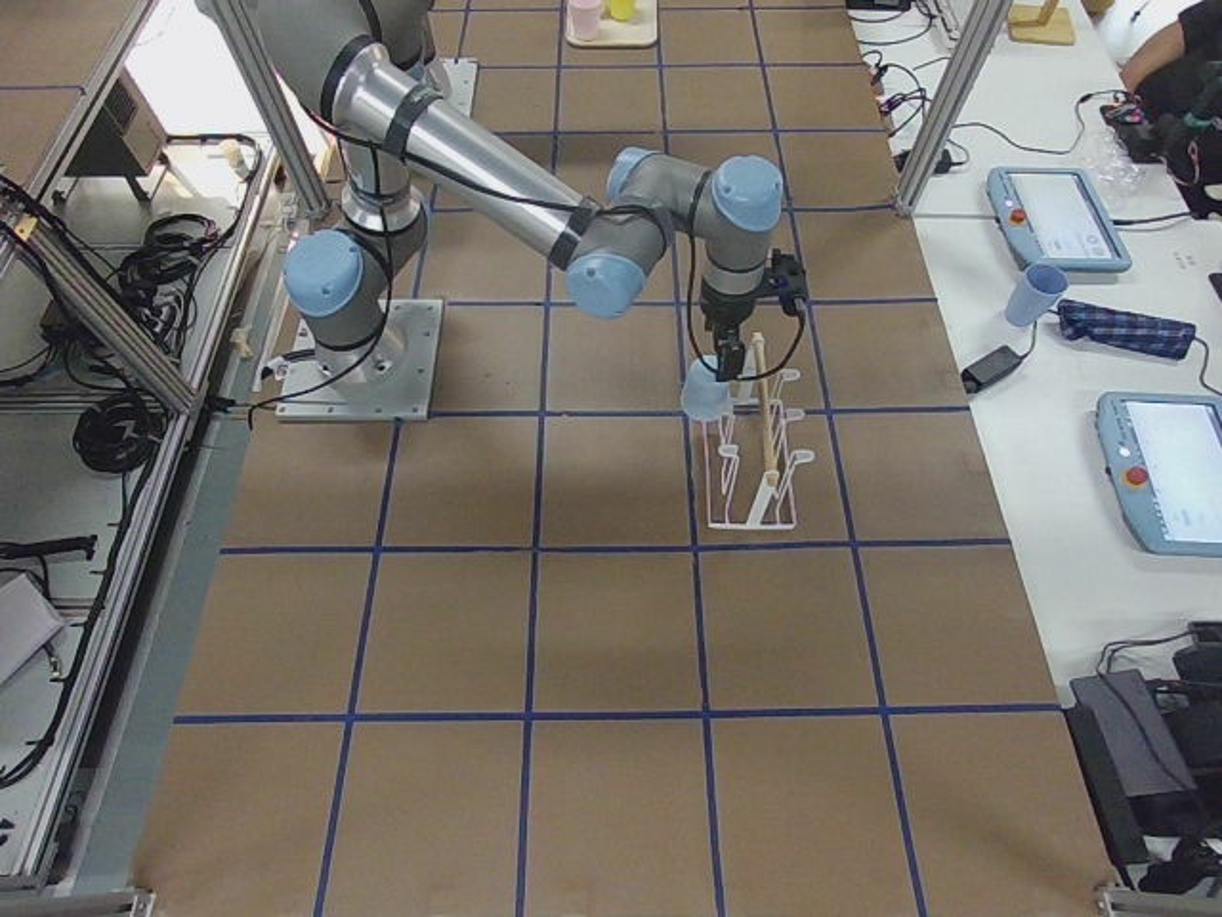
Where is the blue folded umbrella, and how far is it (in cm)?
(1144, 333), 130.6 cm
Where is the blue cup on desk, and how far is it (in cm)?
(1039, 285), 131.0 cm
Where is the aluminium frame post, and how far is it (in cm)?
(978, 42), 110.1 cm
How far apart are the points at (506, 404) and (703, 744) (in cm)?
61.1
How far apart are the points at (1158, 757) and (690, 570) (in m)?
0.637
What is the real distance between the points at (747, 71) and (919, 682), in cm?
139.4
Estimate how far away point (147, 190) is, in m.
2.375
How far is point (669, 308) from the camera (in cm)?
129.7
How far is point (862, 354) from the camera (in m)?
1.237
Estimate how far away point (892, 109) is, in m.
1.639
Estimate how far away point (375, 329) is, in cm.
112.6
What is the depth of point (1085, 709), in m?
0.947
